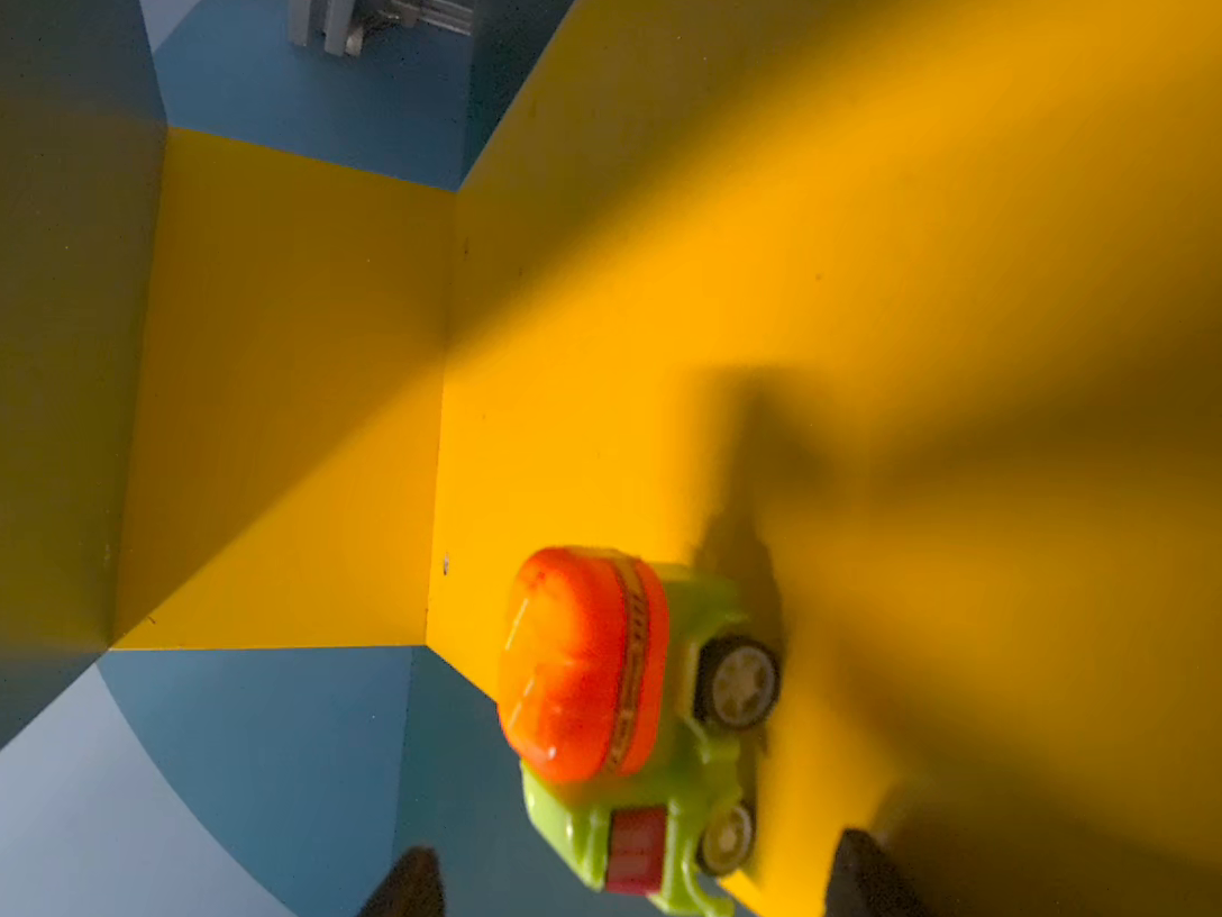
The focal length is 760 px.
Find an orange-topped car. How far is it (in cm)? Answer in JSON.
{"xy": [636, 680], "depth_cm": 9.9}
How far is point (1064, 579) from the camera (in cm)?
7.6
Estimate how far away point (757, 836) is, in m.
0.113
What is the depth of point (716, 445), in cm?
13.2
